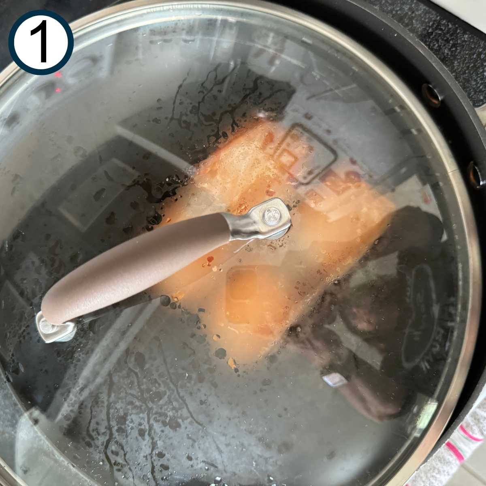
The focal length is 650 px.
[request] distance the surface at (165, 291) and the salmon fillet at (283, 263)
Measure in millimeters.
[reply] 73 mm
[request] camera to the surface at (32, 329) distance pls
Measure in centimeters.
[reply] 39.4 cm
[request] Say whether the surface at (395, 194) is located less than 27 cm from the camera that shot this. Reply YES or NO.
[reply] NO
